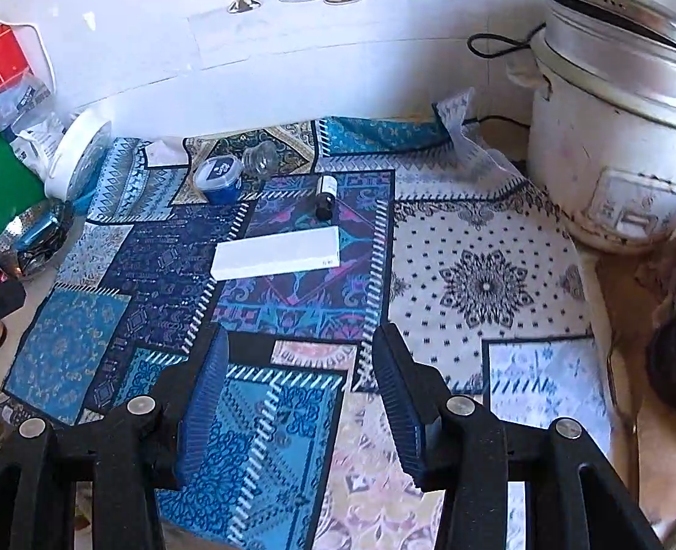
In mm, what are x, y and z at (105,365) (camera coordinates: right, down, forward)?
(-281, 118, 387)

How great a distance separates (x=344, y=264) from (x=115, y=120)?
545 mm

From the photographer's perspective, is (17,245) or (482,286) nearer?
(482,286)

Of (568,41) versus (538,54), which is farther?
(538,54)

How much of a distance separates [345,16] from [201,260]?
39.0cm

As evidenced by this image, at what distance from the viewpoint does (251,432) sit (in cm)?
32.4

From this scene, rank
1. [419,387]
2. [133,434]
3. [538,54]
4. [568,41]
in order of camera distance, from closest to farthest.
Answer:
[133,434] < [419,387] < [568,41] < [538,54]

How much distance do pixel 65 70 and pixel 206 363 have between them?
75.0 cm

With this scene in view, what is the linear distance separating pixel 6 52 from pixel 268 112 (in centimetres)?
57.8

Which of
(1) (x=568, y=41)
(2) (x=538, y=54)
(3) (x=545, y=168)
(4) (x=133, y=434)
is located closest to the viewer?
(4) (x=133, y=434)

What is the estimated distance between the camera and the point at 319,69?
49.2 cm

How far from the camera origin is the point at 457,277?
39.5 cm

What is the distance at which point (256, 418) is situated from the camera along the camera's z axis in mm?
331

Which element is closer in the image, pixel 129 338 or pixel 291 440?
pixel 291 440

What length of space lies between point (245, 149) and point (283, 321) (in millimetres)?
335

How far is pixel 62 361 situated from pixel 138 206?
0.308 metres

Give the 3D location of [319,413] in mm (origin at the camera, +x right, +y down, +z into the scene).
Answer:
(-15, 127, 328)

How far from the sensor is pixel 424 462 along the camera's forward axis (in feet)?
0.231

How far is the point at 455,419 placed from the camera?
3.03 inches

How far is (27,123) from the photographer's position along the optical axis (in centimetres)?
44.7

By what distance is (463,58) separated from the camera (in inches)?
17.42

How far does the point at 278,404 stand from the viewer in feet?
1.111

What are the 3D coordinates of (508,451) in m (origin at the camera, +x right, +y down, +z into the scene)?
(0.039, 0.040, 0.071)
